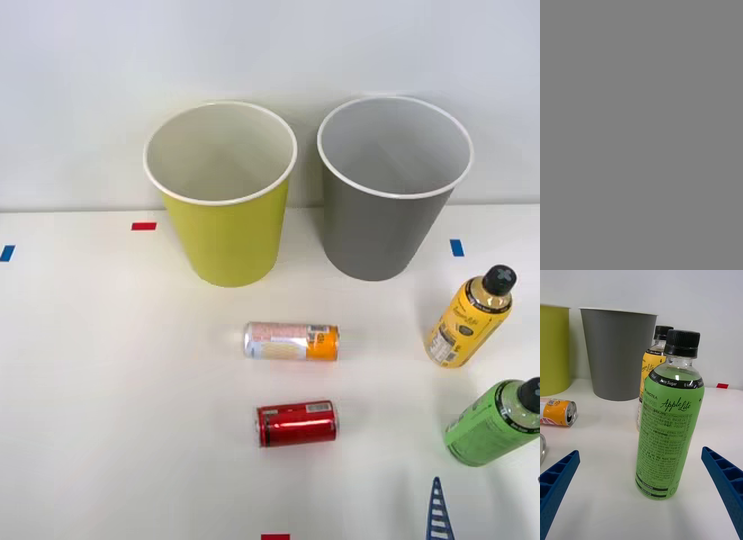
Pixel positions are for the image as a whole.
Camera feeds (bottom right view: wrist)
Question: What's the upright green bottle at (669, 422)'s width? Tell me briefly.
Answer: The upright green bottle at (669, 422) is approximately 0.06 metres in width.

